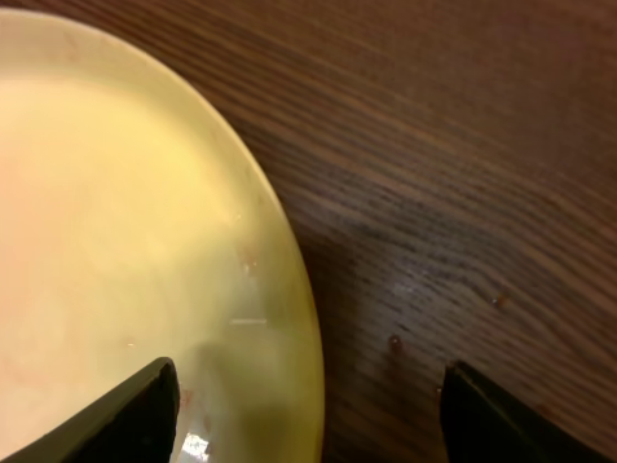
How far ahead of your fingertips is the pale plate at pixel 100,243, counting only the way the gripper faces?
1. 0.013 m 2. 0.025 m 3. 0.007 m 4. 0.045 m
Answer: 4
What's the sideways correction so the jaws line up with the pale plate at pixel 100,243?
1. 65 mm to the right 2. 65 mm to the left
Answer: 2
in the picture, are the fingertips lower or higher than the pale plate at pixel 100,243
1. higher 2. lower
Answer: 2
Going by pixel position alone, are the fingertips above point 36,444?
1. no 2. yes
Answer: 2
